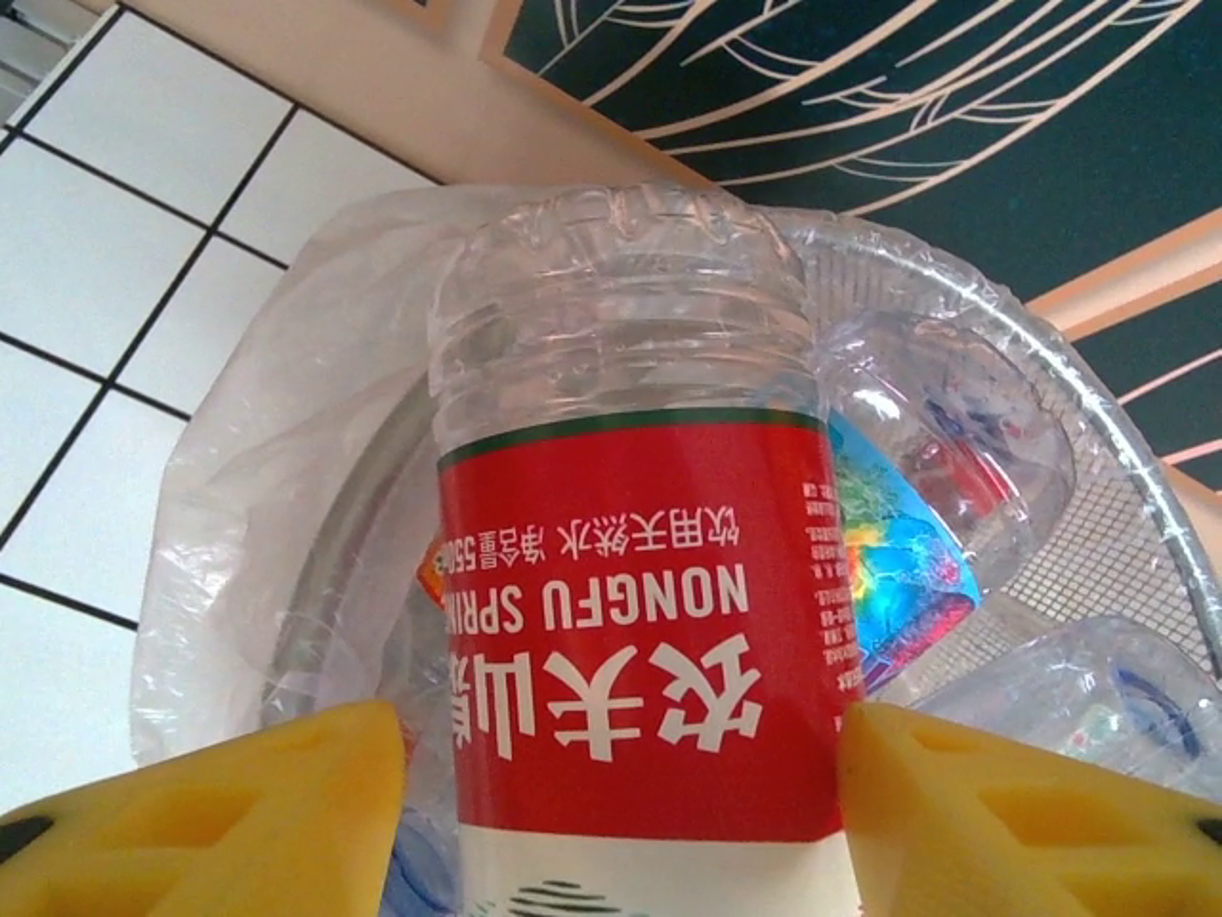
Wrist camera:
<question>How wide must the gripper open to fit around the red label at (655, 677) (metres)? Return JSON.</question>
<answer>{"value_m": 0.055}</answer>
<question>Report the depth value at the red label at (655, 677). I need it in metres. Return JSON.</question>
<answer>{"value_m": 0.091}</answer>
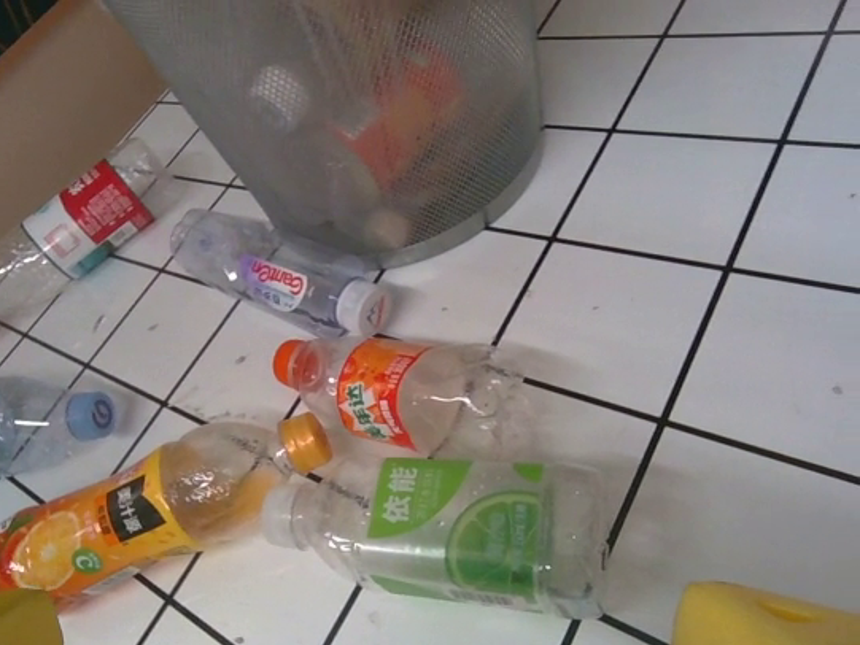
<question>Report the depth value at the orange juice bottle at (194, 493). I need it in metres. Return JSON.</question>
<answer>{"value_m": 0.325}</answer>
